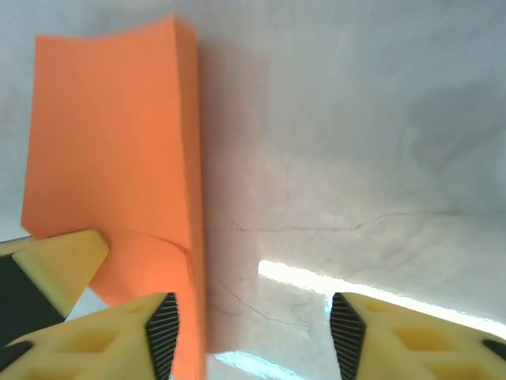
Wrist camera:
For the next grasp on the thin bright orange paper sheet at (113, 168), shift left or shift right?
left

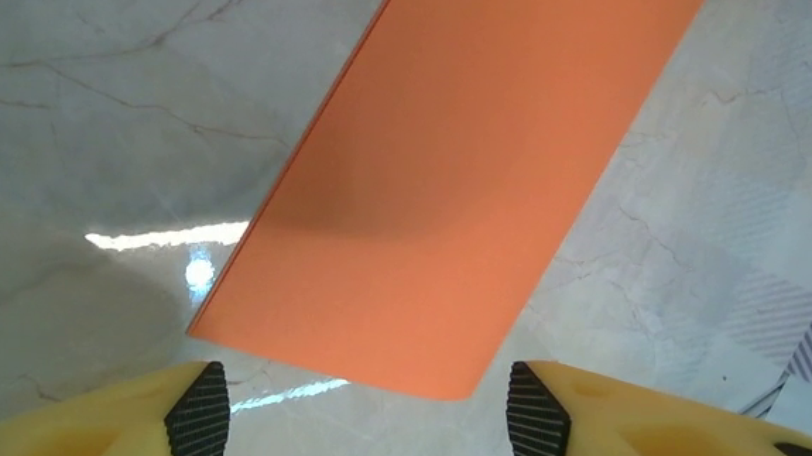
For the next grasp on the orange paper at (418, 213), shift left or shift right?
right

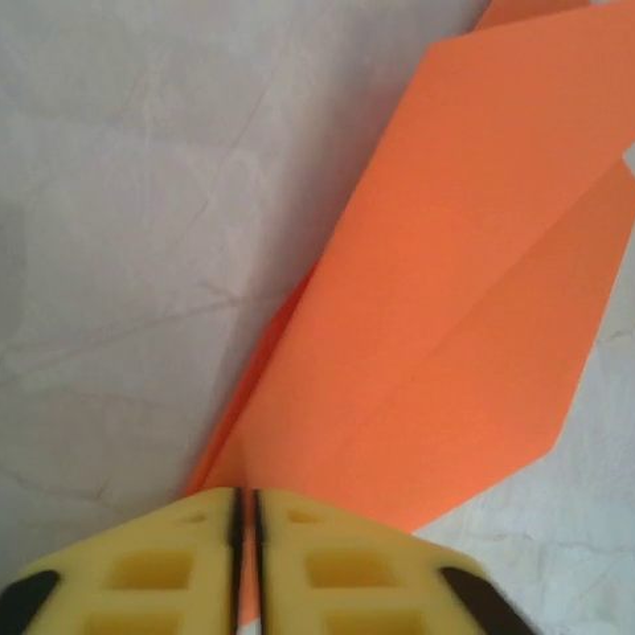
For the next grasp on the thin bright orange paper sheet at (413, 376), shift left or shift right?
right

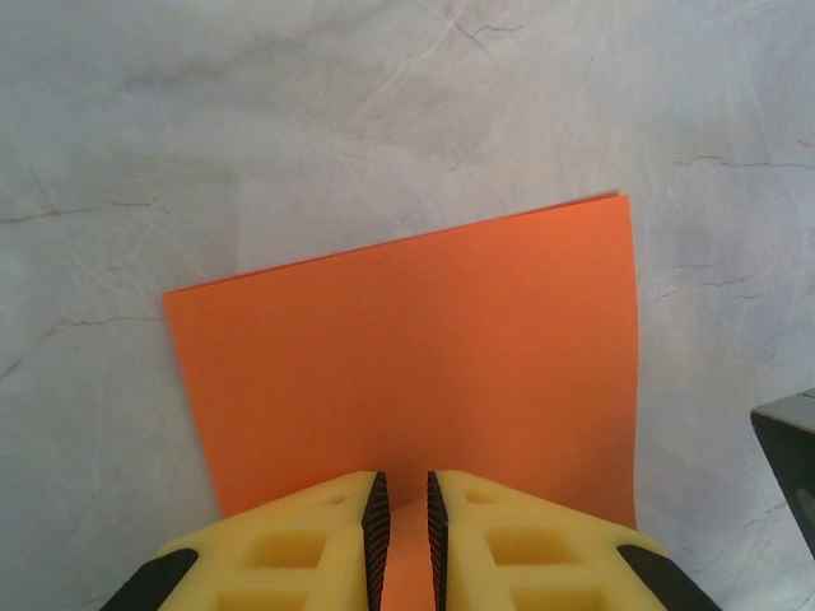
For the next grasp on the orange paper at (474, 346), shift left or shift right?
right

